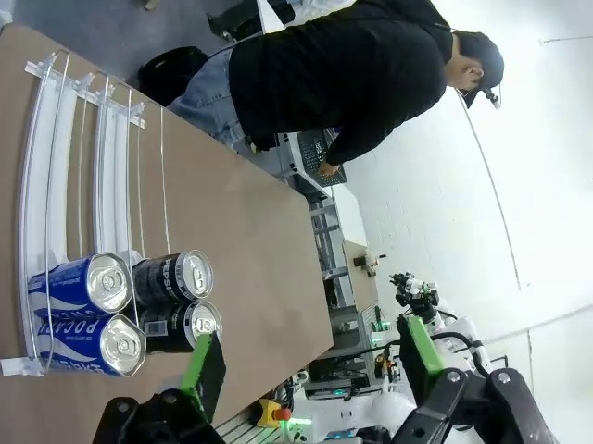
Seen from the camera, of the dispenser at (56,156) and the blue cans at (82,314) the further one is the dispenser.
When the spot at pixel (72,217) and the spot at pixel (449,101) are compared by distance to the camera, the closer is the spot at pixel (72,217).
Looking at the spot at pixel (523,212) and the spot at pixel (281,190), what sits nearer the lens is the spot at pixel (281,190).
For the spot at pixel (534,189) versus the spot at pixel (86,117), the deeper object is the spot at pixel (534,189).
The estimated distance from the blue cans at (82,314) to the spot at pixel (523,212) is 485.2 cm.
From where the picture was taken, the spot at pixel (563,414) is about 348.4 cm away.
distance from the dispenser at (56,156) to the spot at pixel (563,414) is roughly 602.8 cm
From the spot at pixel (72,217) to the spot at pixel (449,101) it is 500.2 cm.
